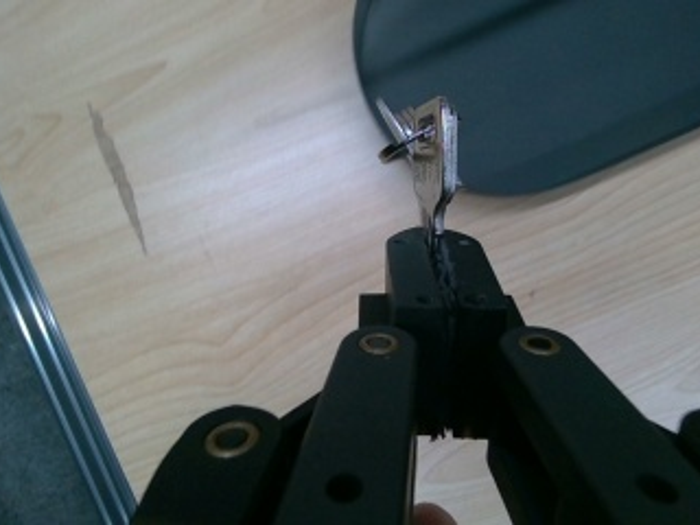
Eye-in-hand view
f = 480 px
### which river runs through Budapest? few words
the Danube

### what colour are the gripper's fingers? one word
Black

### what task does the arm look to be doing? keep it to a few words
picking up or moving keys

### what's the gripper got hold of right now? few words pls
a small bunch of metal keys

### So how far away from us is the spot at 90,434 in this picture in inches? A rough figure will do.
42 inches

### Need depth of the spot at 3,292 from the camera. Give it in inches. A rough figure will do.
42 inches

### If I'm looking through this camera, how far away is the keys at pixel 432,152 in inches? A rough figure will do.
4 inches

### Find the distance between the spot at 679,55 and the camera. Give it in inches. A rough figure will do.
9 inches

